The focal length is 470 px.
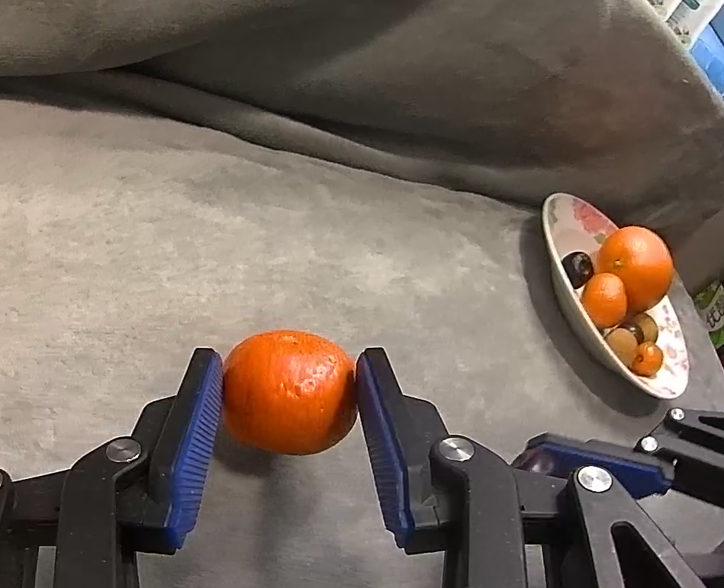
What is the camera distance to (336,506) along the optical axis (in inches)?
6.02

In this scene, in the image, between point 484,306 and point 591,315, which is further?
point 591,315

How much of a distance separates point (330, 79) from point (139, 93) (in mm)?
101

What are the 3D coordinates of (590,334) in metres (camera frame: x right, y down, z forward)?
(0.136, 0.027, 0.254)

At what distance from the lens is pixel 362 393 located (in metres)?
0.113

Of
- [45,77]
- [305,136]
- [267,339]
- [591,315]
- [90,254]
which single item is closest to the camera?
[267,339]

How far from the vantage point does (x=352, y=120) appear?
262 mm

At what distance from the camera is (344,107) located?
9.82 inches

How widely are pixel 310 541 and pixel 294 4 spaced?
0.701 ft

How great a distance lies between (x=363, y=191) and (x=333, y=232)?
1.80 inches

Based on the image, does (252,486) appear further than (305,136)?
No

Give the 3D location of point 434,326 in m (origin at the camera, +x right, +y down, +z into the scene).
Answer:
(0.036, 0.016, 0.228)

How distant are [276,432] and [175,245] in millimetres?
95

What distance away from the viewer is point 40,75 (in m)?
0.177

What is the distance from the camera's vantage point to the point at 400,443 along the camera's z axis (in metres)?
0.086

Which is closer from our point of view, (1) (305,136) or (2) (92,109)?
(2) (92,109)

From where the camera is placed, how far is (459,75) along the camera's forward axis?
0.240 m

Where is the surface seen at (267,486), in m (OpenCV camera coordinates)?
(-0.029, 0.065, 0.145)

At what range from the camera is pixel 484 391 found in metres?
0.220

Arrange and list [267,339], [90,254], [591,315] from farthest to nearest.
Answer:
[591,315], [90,254], [267,339]

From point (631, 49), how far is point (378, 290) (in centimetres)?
24.6

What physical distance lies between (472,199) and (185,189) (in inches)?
8.00

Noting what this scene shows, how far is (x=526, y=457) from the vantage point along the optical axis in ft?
0.504
